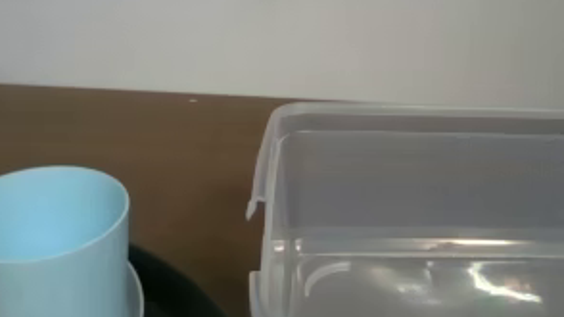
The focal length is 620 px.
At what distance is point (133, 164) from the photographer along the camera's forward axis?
51.0 cm

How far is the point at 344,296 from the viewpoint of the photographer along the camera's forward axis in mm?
361

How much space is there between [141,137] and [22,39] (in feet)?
0.610

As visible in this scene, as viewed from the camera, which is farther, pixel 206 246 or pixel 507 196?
pixel 206 246

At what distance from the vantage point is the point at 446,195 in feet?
1.237

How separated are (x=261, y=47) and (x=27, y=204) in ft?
1.145

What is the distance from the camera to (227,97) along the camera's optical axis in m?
0.631

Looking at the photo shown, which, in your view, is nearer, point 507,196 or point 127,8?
point 507,196

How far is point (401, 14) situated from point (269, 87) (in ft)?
0.484

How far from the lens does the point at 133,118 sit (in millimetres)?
584

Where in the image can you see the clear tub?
(549, 304)

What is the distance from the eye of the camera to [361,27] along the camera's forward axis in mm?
588

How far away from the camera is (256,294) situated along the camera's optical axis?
0.210 m

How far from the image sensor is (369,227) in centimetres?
39.3

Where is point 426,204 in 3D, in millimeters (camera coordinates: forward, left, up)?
(381, -90, -29)

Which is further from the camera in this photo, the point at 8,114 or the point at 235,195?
the point at 8,114

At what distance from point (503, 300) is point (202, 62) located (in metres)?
0.380

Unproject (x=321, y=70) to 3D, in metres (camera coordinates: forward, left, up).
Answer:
(0.612, -0.039, 0.086)
